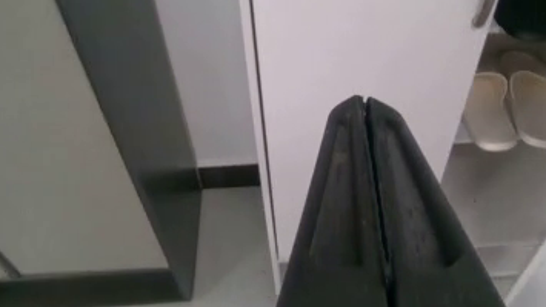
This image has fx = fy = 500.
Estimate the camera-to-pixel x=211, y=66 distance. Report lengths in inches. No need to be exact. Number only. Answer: 41
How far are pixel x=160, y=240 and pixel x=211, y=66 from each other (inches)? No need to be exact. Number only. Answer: 14
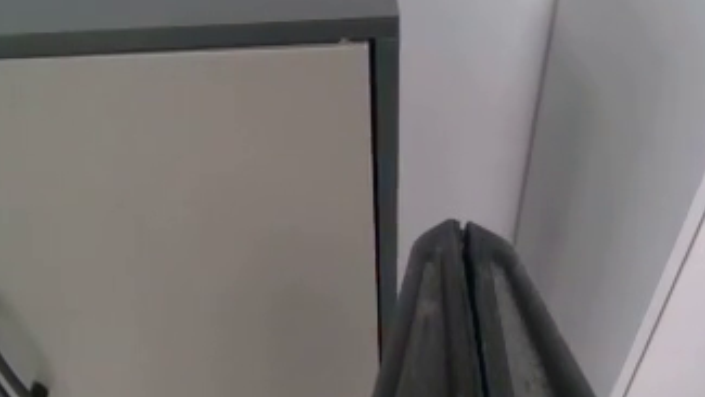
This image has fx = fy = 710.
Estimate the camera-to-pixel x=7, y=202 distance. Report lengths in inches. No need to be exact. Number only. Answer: 15
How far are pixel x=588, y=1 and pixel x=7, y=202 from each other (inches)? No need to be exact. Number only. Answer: 18
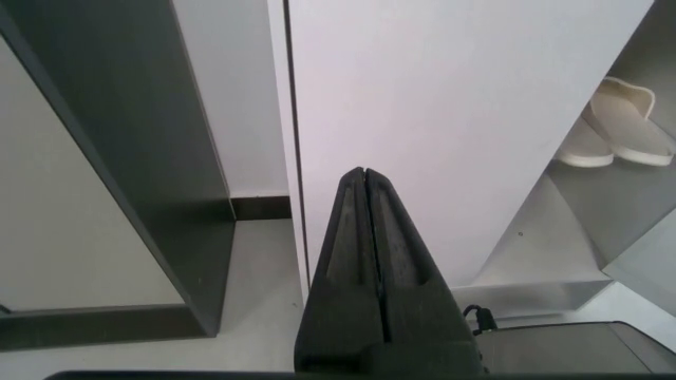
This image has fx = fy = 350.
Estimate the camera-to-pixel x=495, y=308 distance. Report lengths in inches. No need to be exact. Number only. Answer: 28
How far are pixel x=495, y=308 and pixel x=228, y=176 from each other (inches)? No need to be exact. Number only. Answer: 25
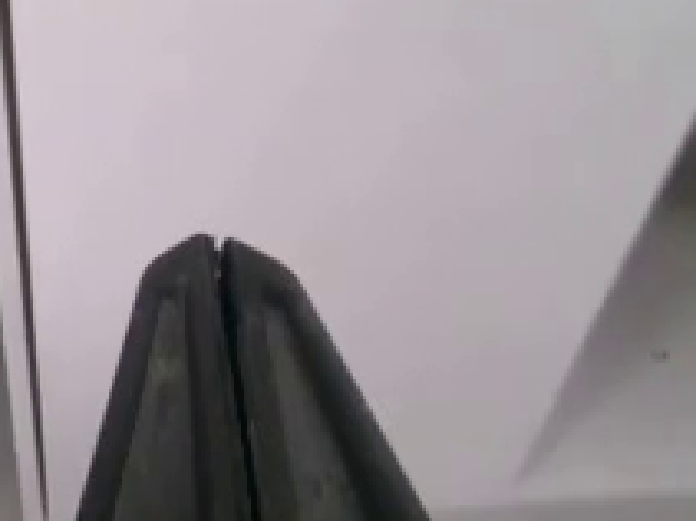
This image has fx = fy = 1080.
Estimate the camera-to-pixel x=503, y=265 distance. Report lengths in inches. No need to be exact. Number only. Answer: 21
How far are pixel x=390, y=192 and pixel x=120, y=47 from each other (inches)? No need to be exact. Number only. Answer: 5
